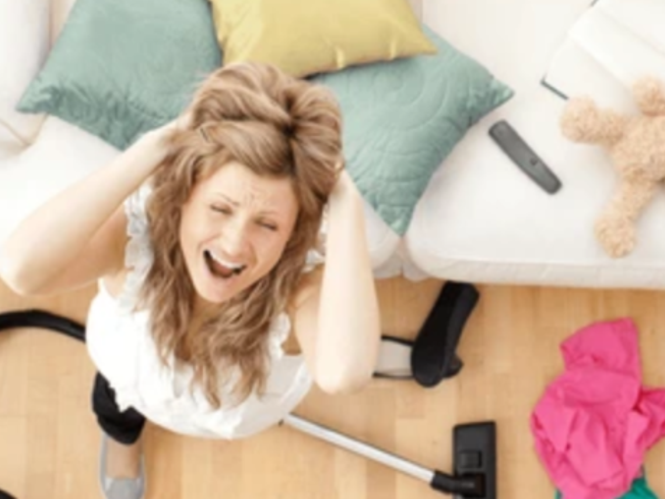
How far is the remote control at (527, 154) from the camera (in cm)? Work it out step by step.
Edges: (493, 123), (557, 193)
Physical size parallel to the image plane ≈ 17.4 cm
Size in the image = sqrt((557 - 493)^2 + (193 - 123)^2) = 95 px
Focal length ≈ 1260 px
Depth = focal length * physical size / size in the image = 1260 * 17.4 / 95 = 230.8 cm
